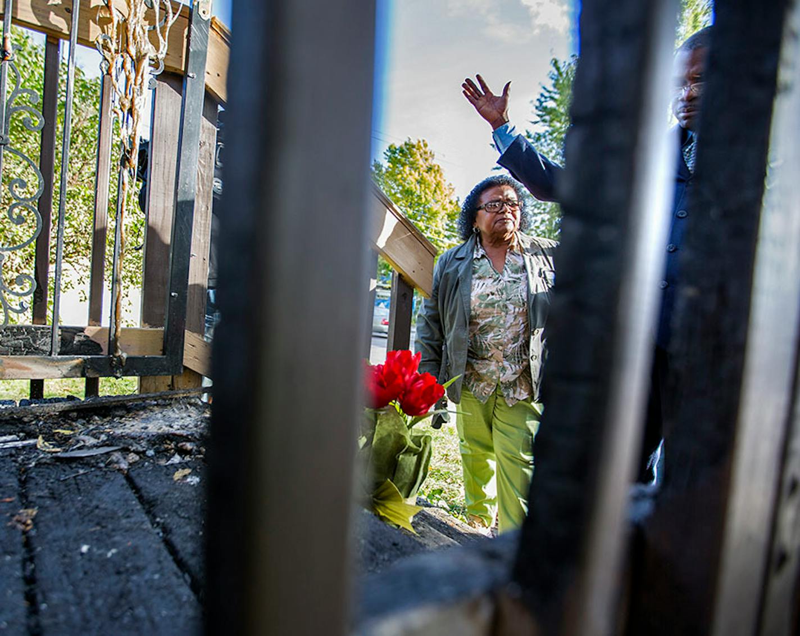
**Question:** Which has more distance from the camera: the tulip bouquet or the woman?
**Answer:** The woman.

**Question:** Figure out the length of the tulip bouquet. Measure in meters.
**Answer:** 0.35 m.

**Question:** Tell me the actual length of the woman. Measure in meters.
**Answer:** 1.34 m.

